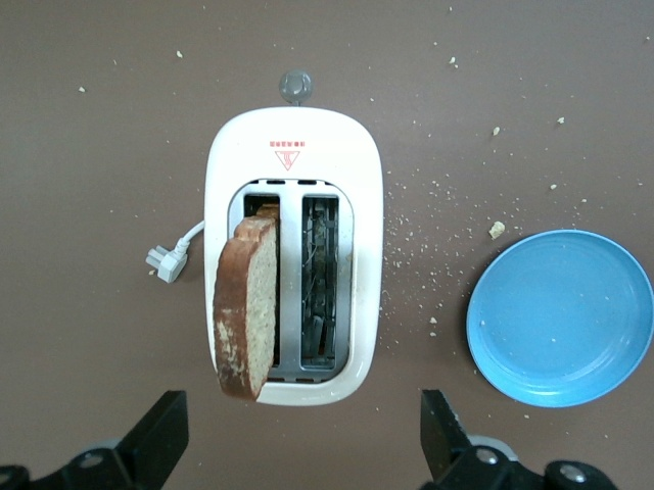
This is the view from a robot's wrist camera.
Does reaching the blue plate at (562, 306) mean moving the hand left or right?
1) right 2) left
1
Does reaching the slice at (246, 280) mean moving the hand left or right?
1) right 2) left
2
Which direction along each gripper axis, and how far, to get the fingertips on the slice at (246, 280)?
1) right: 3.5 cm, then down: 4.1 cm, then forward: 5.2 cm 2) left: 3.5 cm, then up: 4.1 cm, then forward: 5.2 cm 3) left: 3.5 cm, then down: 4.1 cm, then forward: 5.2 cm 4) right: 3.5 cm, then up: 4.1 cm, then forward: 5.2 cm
2
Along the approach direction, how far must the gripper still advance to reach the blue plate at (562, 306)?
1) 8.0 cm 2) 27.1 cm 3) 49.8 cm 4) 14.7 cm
2
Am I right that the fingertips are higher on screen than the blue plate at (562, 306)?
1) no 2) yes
1
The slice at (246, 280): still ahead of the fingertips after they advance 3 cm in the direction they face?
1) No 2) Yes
2
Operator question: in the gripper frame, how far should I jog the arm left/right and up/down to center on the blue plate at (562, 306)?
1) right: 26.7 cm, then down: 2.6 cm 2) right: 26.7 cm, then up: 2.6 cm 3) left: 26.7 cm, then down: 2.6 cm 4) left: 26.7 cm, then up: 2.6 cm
1
